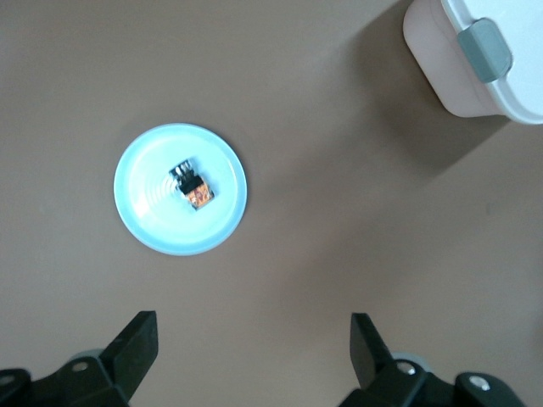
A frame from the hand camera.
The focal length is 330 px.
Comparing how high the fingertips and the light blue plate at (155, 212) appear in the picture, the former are lower.
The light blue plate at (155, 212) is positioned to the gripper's left.
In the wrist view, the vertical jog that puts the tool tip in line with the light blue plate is 27 millimeters up.
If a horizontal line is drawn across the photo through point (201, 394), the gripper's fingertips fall above it.
